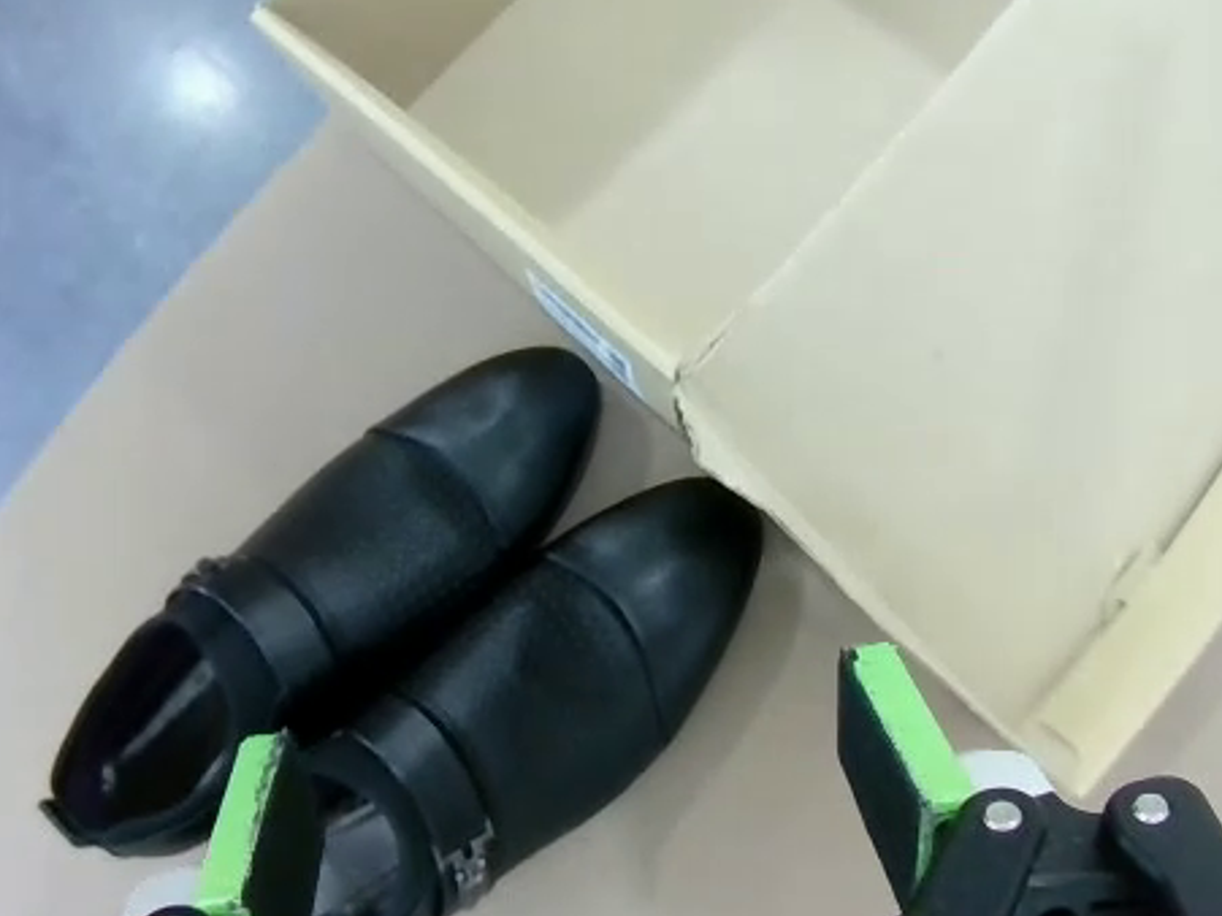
Could you check which is nearer to the camera, the shoe near 285,632 or the box?
=> The shoe.
Would the shoe near 285,632 go between two walls 10 centimetres apart? Return a boolean.
=> True
